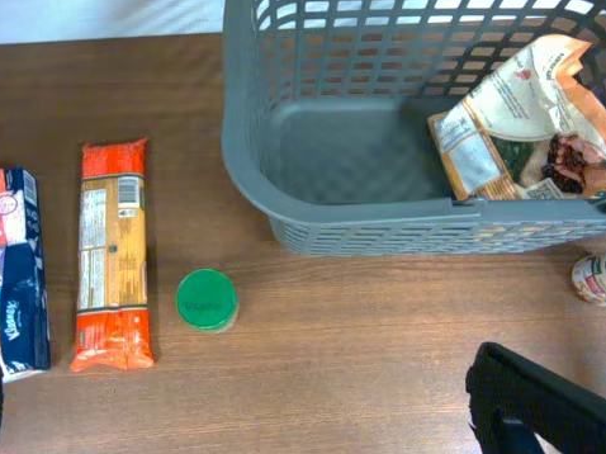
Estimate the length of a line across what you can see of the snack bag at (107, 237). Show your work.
Real span: about 29.2 cm
Endpoints: (105, 146), (112, 365)
Span in the image = sqrt((112 - 105)^2 + (365 - 146)^2) = 219 px
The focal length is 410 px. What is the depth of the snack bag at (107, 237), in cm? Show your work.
Depth = focal length * real span / span in the image = 410 * 29.2 / 219 = 54.7 cm
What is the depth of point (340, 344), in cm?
51.5
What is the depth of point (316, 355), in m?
0.510
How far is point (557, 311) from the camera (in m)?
0.525
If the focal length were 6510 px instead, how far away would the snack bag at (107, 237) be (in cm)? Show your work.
Depth = focal length * real span / span in the image = 6510 * 29.2 / 219 = 868.0 cm
